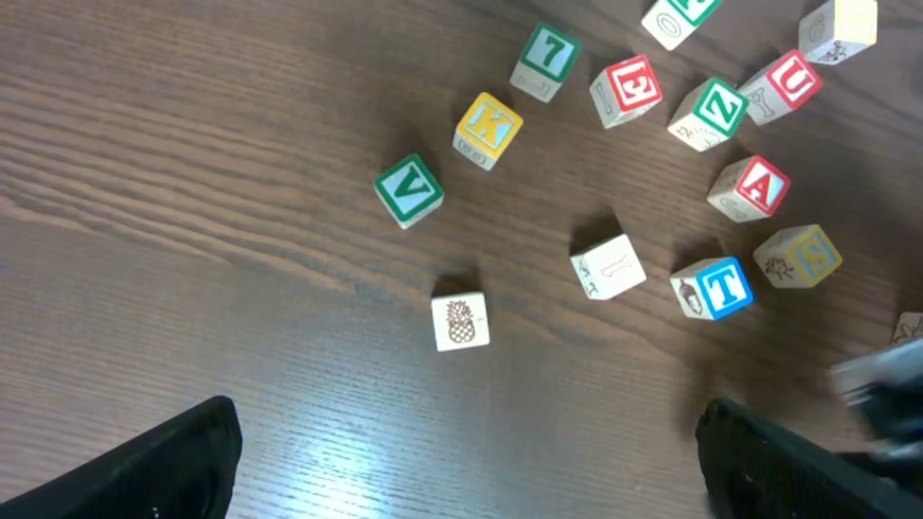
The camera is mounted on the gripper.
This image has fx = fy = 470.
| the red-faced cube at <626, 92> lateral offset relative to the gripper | Right by 9.9 centimetres. |
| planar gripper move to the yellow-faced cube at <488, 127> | Right by 1.4 centimetres / up by 2.1 centimetres. |
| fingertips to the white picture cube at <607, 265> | 20.3 centimetres. |
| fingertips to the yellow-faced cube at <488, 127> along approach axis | 21.0 centimetres. |
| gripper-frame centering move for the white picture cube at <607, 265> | Right by 8.5 centimetres / down by 5.3 centimetres. |
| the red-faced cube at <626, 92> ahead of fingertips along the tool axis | 23.0 centimetres. |
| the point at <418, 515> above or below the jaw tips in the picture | Below. |
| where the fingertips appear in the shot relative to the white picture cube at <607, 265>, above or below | Below. |
